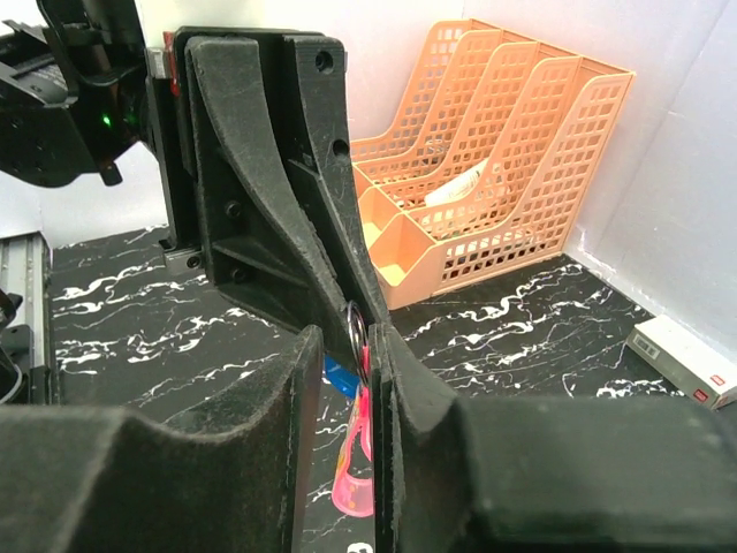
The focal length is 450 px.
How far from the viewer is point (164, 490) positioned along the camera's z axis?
40 millimetres

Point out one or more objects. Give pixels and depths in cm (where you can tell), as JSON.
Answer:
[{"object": "blue key", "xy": [337, 378], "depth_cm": 17.1}, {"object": "orange file rack", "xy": [507, 173], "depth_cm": 66.8}, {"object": "small white box", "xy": [679, 357], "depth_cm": 51.2}, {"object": "pink strap", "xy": [355, 491]}]

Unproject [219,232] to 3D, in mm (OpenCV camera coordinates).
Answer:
(-60, -19, 181)

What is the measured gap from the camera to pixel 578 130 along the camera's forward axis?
55.7cm

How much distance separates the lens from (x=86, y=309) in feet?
1.850

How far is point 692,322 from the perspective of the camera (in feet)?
1.974

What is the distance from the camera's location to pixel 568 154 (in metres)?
0.578

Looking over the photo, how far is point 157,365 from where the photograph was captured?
501 millimetres

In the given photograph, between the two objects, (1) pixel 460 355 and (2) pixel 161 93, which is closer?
(2) pixel 161 93

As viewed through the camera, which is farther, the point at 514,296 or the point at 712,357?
the point at 514,296

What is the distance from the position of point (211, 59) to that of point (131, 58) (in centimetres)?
10.1

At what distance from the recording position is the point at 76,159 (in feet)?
0.764

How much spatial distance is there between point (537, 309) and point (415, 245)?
0.186m

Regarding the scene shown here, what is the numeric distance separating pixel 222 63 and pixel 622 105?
1.903 ft

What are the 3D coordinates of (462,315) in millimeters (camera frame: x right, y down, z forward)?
(122, 45, 595)

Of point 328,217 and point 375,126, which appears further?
point 375,126

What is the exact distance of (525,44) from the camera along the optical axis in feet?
2.083

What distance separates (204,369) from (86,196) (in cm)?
37.0
